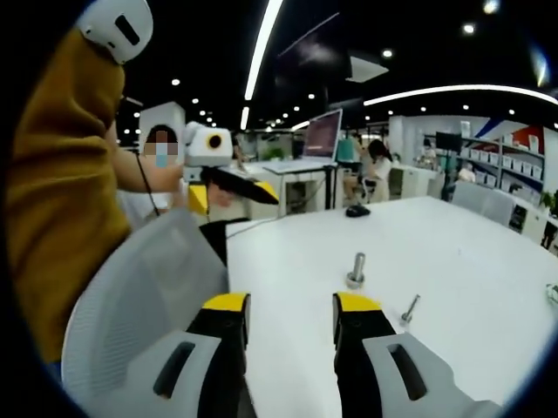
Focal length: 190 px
Need depth of the point at (355, 196) from the camera. Use cm. No need to be exact. Write numbers in words.
two hundred twenty-seven centimetres
Let me know the depth of the point at (384, 119). Use cm. No need to be exact. Write numbers in words.
four hundred four centimetres
Distance between the point at (384, 119) and the point at (289, 253) please
Use cm. No need to be exact. Write numbers in words.
five hundred twenty centimetres
Less than 60 centimetres between the lens and the point at (200, 154)?
yep
